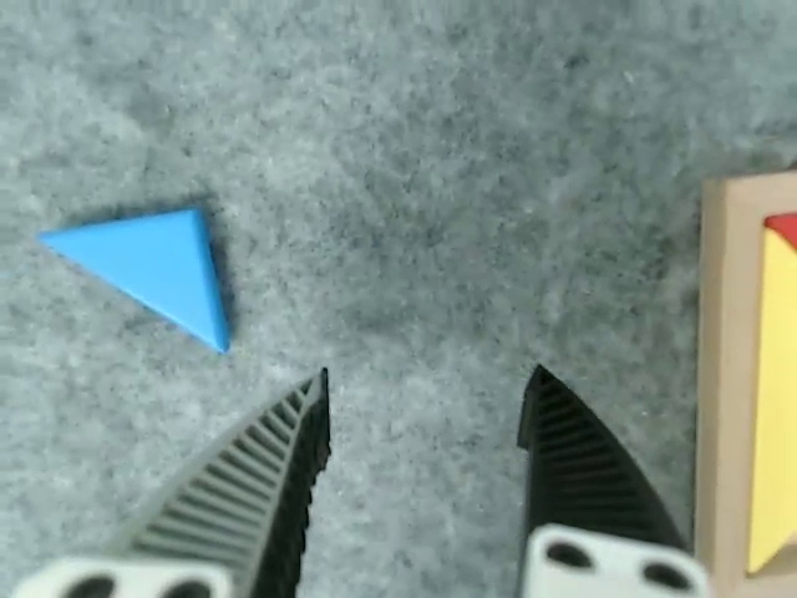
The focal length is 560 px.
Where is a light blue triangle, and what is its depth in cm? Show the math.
Position in the image: (156, 264)
Edge pixels: (132, 295), (184, 209)
Span in the image = sqrt((184 - 132)^2 + (295 - 209)^2) = 100 px
True span ≈ 2.3 cm
Distance = focal length * true span / span in the image = 560 * 2.3 / 100 = 12.9 cm
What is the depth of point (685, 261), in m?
0.134
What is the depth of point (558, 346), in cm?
13.9
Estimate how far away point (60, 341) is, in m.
0.136
